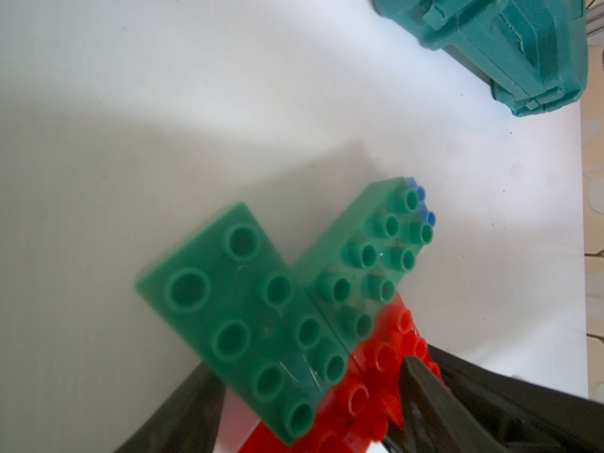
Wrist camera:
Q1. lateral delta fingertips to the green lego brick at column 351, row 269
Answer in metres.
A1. Right 0.014 m

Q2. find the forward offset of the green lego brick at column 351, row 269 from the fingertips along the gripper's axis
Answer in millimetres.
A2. 14 mm

